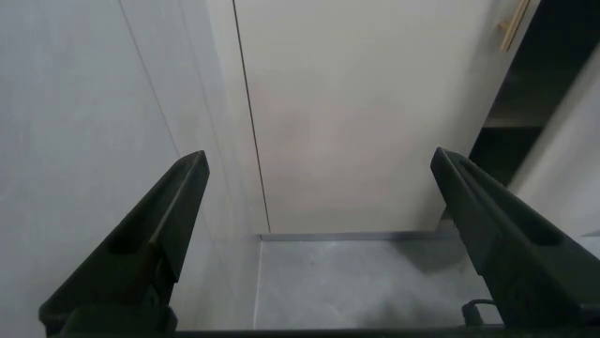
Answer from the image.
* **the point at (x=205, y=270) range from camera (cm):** 37.7
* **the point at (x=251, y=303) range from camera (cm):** 65.1
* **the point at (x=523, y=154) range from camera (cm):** 55.4
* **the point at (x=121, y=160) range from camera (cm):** 19.7
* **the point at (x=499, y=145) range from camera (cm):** 54.2
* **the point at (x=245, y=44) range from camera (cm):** 42.4
